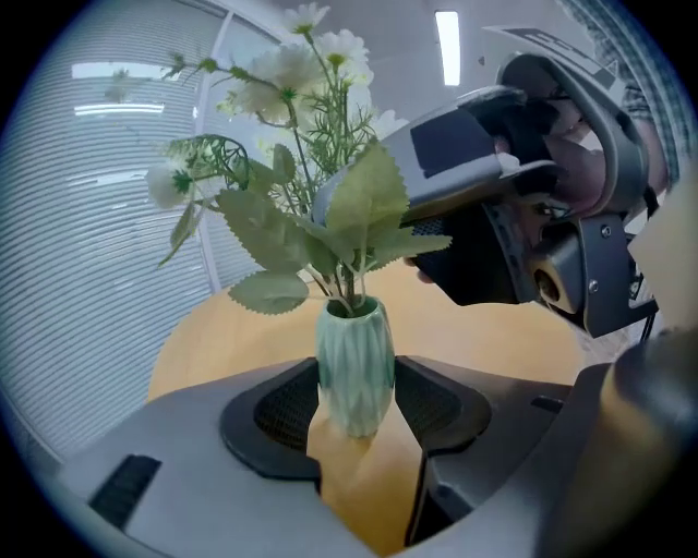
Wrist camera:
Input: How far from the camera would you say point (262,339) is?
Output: 257 mm or so.
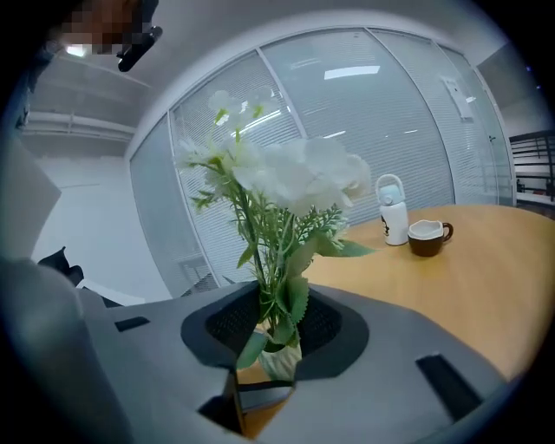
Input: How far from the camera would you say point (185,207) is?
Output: 1030 mm or so.
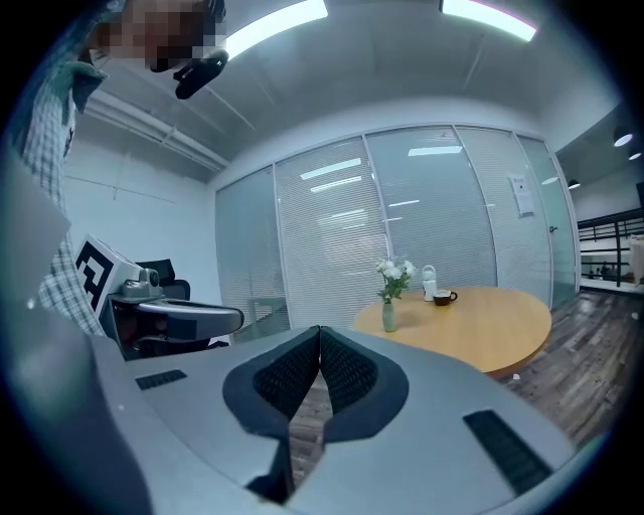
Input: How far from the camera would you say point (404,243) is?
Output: 1260 mm or so.
